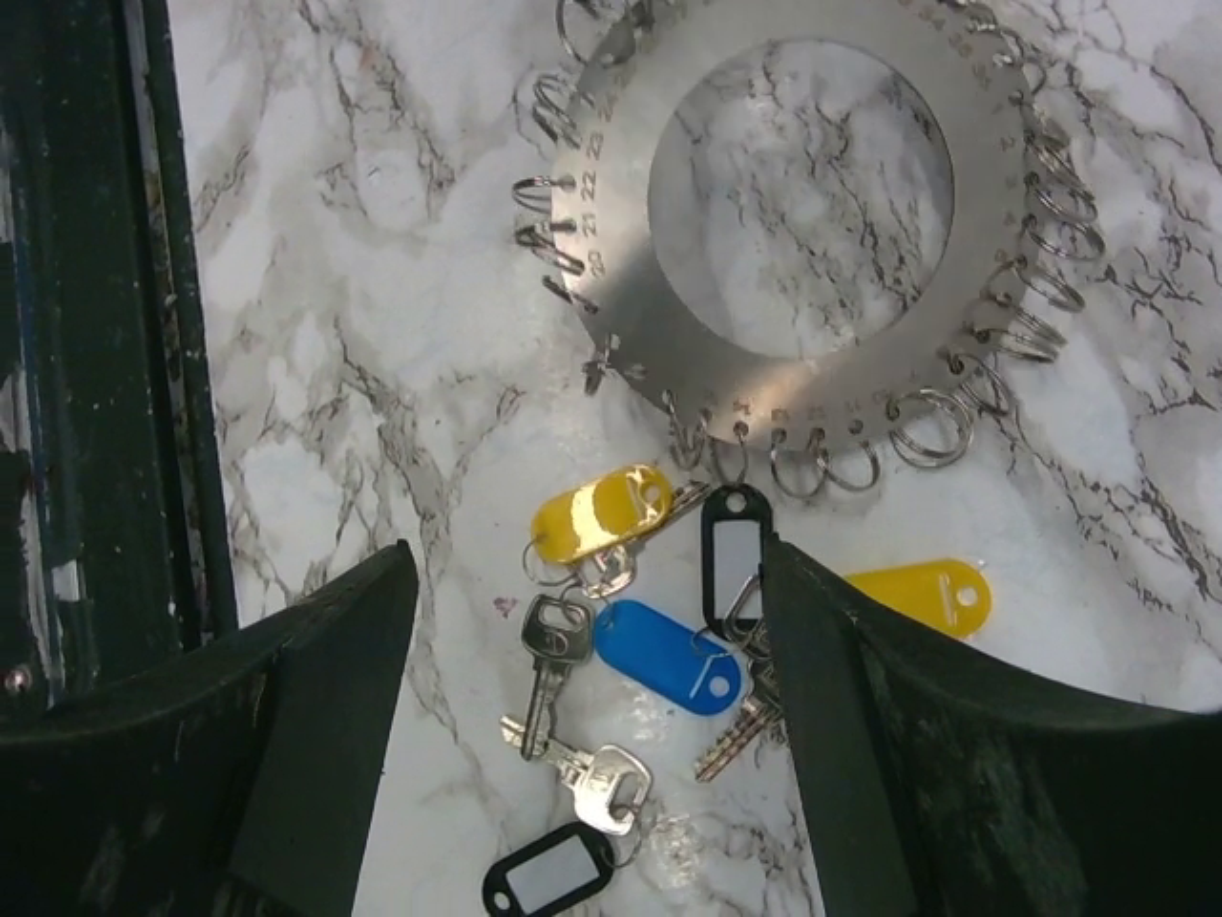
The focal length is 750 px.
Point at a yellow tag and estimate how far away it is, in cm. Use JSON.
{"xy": [617, 507], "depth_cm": 24.1}
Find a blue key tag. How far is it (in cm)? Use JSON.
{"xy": [642, 644], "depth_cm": 23.3}
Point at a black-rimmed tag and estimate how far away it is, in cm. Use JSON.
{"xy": [558, 870], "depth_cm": 23.3}
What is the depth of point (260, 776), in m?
0.086
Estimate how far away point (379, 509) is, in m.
0.268
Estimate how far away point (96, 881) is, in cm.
6.2
